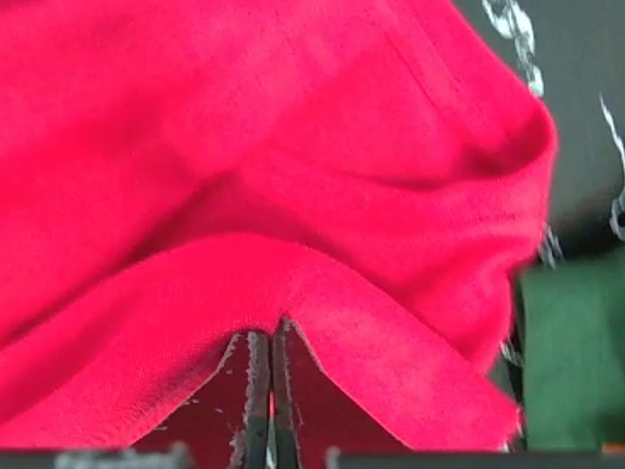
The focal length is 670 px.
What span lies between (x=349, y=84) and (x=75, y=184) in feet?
0.258

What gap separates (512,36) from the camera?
206 mm

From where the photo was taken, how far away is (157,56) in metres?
0.167

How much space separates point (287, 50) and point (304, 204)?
0.041 meters

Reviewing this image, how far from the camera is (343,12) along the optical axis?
0.181 meters

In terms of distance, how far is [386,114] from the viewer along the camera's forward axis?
18.9 centimetres

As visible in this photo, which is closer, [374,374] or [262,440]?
[262,440]

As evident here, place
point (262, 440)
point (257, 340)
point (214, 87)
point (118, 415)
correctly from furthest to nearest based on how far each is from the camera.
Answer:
1. point (214, 87)
2. point (118, 415)
3. point (257, 340)
4. point (262, 440)

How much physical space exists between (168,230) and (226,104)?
3.7 cm

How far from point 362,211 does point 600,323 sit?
88mm

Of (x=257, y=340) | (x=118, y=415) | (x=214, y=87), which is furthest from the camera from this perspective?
(x=214, y=87)

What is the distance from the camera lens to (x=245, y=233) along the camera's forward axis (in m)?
0.169

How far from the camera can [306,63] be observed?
0.590 feet

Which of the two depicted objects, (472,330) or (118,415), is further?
(472,330)

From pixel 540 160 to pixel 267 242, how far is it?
8.3 centimetres

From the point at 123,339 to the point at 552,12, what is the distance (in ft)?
0.523

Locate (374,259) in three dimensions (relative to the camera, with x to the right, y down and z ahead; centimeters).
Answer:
(1.7, 0.7, 18.2)

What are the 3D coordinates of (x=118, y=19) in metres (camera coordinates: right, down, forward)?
(-0.048, -0.053, 0.163)

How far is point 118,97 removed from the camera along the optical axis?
6.62 inches

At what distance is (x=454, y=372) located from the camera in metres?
0.168

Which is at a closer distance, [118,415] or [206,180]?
[118,415]

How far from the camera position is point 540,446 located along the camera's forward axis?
0.231m

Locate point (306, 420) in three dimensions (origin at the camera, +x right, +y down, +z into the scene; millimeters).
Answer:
(-1, 25, 89)
